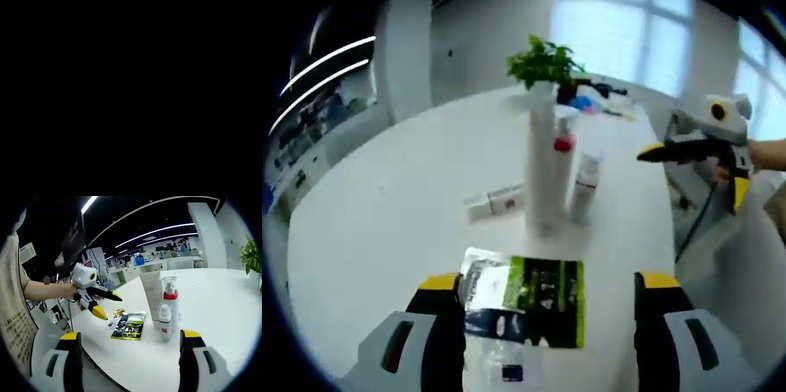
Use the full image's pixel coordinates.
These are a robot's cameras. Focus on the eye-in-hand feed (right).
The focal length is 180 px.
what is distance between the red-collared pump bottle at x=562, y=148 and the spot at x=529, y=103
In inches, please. 32 inches
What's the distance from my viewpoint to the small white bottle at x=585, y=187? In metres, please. 0.23 metres
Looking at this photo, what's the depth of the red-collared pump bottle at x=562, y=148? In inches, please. 8 inches
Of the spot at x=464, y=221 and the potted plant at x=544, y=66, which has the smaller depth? the spot at x=464, y=221
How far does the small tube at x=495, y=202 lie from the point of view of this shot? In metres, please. 0.29 metres
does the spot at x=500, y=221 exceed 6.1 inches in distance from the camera yes
